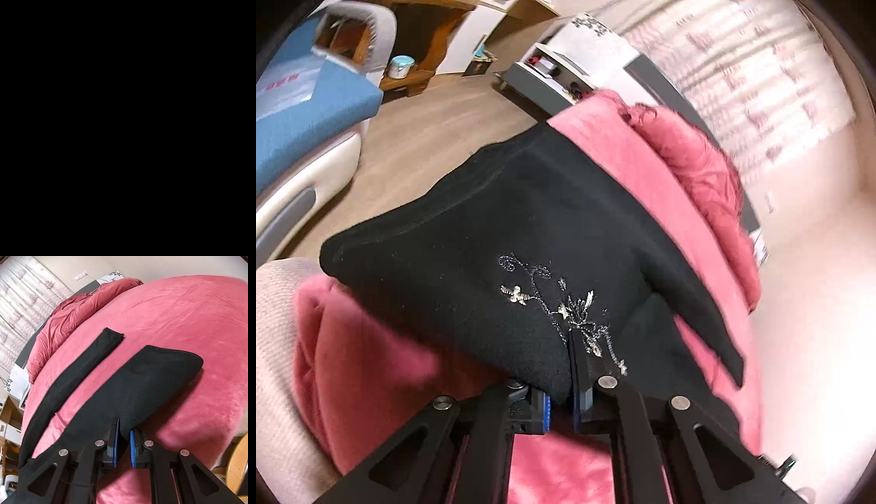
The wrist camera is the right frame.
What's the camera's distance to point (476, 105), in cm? Looks like 109.4 cm.
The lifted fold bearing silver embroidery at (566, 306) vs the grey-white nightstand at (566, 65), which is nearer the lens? It's the lifted fold bearing silver embroidery.
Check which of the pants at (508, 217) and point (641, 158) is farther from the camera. Farther: point (641, 158)
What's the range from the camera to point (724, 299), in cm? 71.8 cm from the camera.
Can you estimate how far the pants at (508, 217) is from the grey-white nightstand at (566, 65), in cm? Roughly 167.3 cm in a straight line.
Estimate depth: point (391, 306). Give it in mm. Somewhere near 94 mm.
